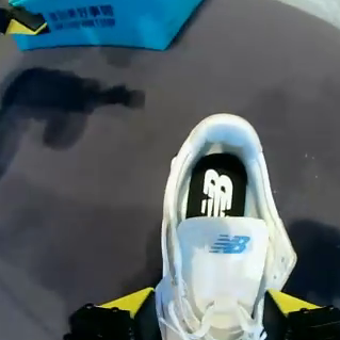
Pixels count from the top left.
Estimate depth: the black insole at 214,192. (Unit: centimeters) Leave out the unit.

19.5

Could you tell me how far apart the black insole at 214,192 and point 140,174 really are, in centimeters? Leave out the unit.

10.6

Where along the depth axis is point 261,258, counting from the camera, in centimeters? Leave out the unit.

13.5

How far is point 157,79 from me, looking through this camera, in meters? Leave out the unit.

0.315

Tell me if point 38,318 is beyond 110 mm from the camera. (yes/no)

Yes

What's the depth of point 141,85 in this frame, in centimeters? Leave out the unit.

31.2

